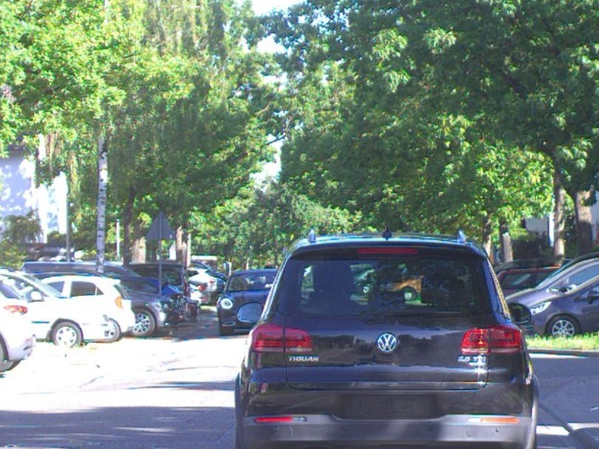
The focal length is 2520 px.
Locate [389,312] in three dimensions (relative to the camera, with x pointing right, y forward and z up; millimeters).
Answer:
(509, 14311, -495)

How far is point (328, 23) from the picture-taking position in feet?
194

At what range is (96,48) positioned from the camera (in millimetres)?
45904

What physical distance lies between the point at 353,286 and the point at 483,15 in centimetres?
4019

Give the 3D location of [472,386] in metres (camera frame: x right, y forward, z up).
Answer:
(0.98, 14.28, -0.92)

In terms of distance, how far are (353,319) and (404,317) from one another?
288 mm

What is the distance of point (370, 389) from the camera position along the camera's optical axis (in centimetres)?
1419

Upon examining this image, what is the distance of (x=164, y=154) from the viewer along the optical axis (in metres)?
67.4

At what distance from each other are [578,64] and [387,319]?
42.7m

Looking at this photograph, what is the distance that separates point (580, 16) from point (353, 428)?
43.8 metres

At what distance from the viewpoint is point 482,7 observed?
54103 mm

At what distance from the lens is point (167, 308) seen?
6130 cm

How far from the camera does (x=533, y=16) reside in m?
54.0

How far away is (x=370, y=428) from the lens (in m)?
14.2

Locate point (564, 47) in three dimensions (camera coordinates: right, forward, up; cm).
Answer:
(585, 5563, 388)

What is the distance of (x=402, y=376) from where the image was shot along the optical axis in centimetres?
1418

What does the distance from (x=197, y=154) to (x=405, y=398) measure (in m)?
52.4
